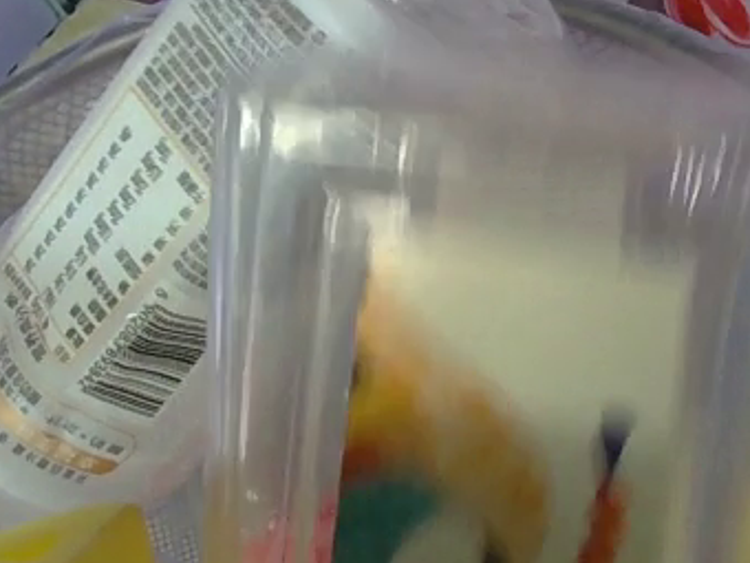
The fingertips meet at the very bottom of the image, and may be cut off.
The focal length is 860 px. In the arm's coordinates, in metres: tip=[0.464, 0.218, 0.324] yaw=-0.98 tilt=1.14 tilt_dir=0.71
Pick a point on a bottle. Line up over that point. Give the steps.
Bottle: at (56, 402)
Going straight down, the gripper lands at: (459, 537)
Gap right in the picture ≈ -0.086 m
Gap up in the picture ≈ 0.044 m
Picture right, in the arm's axes = (cos(yaw), sin(yaw)) = (cos(-0.98), sin(-0.98)) = (0.557, -0.830)
Picture up, in the arm's axes = (-sin(yaw), cos(yaw)) = (0.830, 0.557)
Move = gap right × picture right + gap up × picture up = -0.086 × (0.557, -0.830) + 0.044 × (0.830, 0.557) = (-0.011, 0.096) m
Goal = tip + move = (0.464, 0.218) + (-0.011, 0.096) = (0.453, 0.314) m
Length of the move = √((-0.011)² + 0.096²) = 0.097 m
Lined up to begin with (within 0.02 m)? 0.097 ≥ 0.02, so no
